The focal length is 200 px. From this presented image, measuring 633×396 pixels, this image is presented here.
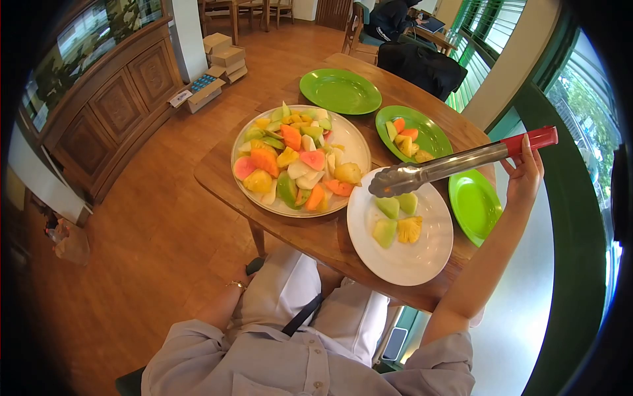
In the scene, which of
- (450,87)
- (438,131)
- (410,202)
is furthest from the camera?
(450,87)

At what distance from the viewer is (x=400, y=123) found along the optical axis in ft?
1.483

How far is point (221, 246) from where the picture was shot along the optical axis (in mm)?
1004

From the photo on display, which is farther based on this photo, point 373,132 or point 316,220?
point 373,132

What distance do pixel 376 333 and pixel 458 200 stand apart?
0.401 metres

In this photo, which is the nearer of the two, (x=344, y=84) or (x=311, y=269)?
(x=344, y=84)

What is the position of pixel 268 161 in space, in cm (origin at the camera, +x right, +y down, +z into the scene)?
(-7.7, -5.4, 30.9)

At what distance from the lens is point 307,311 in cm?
43.4

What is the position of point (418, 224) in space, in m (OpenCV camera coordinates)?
(0.184, 0.052, 0.337)

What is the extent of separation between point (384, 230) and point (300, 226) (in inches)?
5.43

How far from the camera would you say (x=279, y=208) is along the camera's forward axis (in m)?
0.321

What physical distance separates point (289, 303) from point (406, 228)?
31.1 cm

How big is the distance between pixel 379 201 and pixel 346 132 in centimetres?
16.3

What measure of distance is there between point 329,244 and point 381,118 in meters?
0.317

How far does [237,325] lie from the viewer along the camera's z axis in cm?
37.0

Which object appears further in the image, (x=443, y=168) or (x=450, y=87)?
(x=450, y=87)

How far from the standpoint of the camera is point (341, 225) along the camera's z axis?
338 millimetres

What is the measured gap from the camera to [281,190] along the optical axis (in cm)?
31.6

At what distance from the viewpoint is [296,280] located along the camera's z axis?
0.475m

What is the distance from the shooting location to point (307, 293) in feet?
1.561

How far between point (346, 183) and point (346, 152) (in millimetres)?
91

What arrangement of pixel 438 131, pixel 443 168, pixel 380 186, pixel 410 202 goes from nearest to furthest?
pixel 443 168 < pixel 380 186 < pixel 410 202 < pixel 438 131

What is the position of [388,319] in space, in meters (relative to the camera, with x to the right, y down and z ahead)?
(0.310, 0.539, 0.728)
